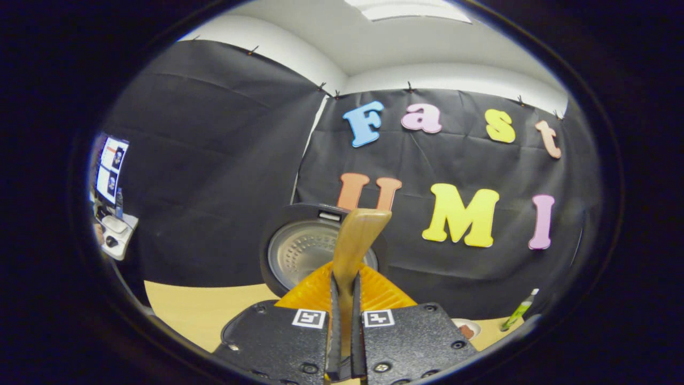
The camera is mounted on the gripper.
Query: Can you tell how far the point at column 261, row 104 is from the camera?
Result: The depth is 0.757 m.
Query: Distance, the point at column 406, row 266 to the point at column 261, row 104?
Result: roughly 1.205 m
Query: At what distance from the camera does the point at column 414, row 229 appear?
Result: Roughly 0.711 m from the viewpoint.
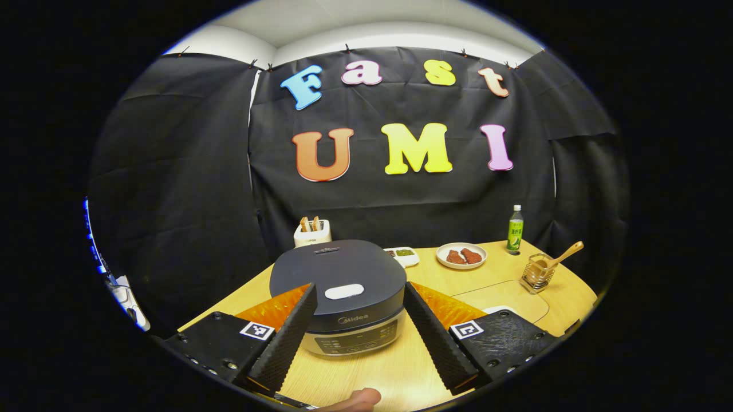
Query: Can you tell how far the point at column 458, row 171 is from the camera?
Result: The depth is 0.848 m.
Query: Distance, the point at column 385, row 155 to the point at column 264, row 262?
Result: roughly 0.961 m
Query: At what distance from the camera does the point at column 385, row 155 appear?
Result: Roughly 0.878 m from the viewpoint.
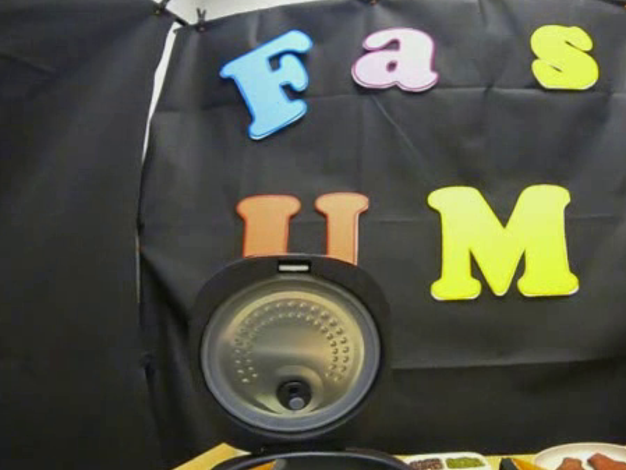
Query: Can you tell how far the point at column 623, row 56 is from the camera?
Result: The depth is 0.962 m.
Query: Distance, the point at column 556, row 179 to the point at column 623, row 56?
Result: roughly 0.525 m
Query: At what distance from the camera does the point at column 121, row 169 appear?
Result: Roughly 1.090 m from the viewpoint.
